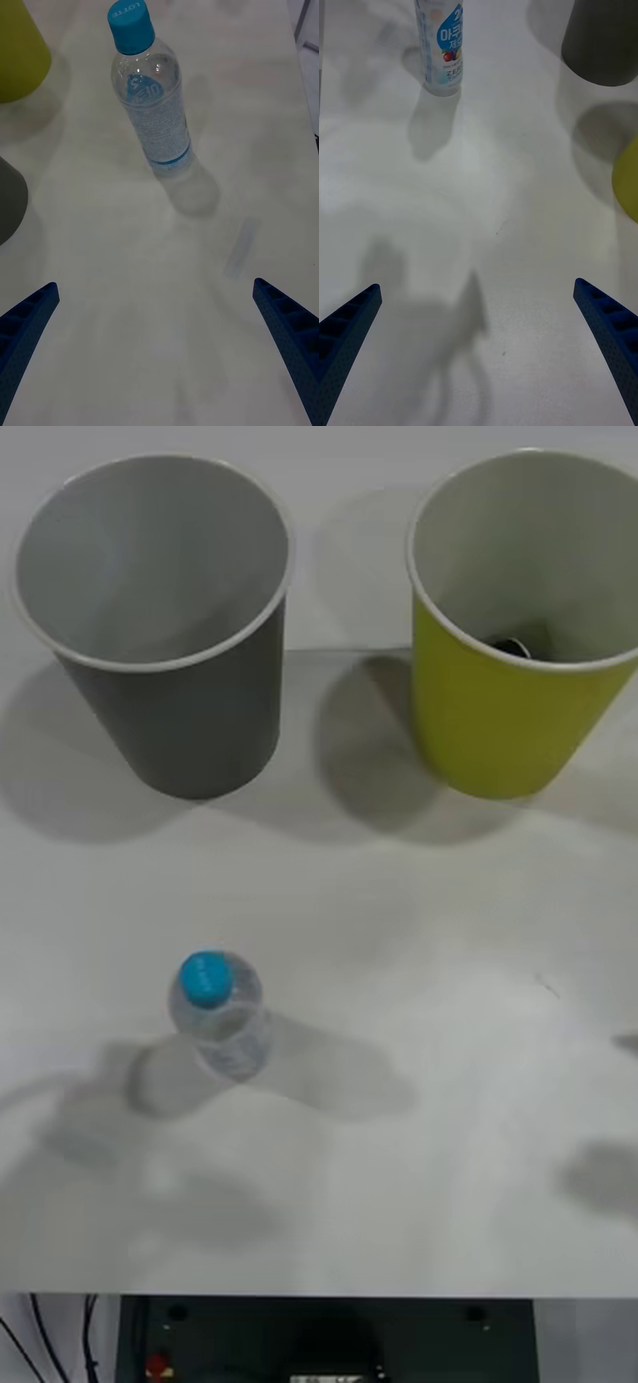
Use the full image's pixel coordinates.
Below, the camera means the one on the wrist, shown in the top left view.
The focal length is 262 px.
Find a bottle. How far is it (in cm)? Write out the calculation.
Pixel: (153, 107)
Edge pixels: (115, 91), (181, 81)
Apparent span = sqrt((181 - 115)^2 + (91 - 81)^2) = 67 px
Actual span ≈ 6.1 cm
Depth = focal length * actual span / apparent span = 262 * 6.1 / 67 = 23.9 cm
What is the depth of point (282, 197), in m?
0.332
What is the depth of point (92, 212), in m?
0.380
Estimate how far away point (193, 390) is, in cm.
28.6
